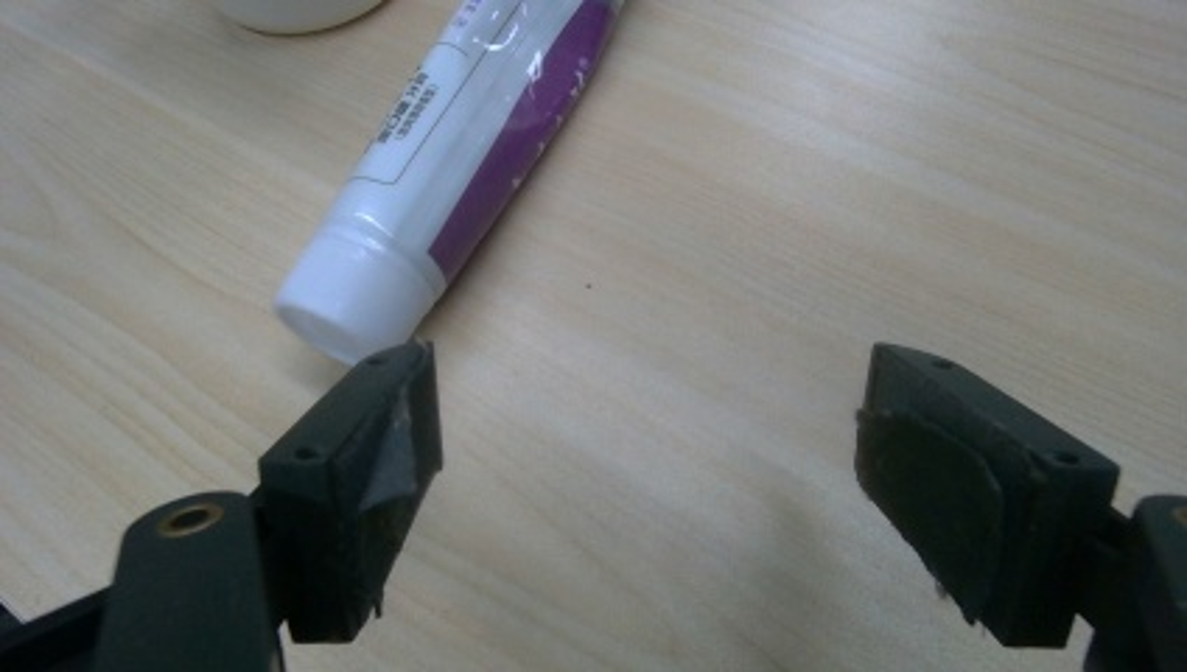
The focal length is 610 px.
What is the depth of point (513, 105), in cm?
15.1
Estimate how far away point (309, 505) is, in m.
0.06
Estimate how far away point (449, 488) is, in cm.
13.0
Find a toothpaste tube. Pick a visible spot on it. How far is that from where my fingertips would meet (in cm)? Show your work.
Where the fingertips would meet: at (640, 371), depth ≈ 11.2 cm
Toothpaste tube: at (452, 155), depth ≈ 13.6 cm
Ahead = object depth - fingertip depth = 13.6 - 11.2 = 2.4 cm
Right of the fingertips ≈ -4.0 cm
Down from the fingertips ≈ -4.7 cm
Total distance = √(ahead² + right² + down²) = √(2.4² + (-4.0)² + (-4.7)²) = 6.6 cm
